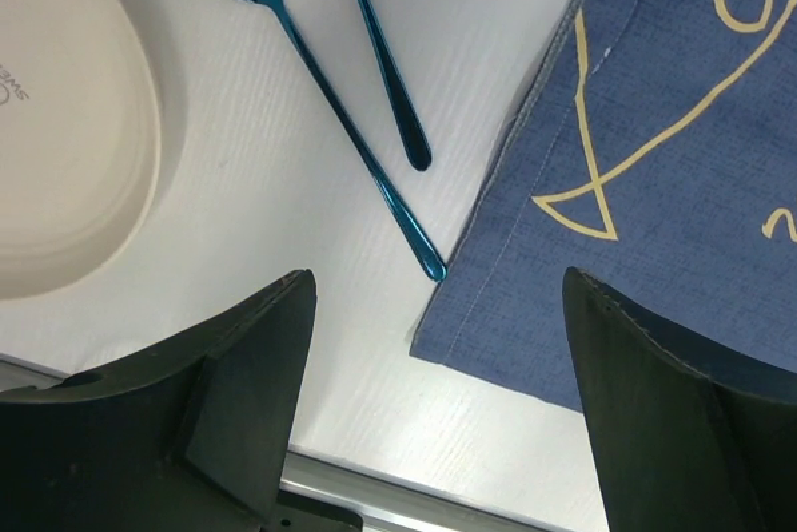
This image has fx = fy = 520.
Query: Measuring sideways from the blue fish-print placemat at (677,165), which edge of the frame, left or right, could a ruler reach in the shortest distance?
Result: right
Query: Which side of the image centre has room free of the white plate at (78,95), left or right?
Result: right
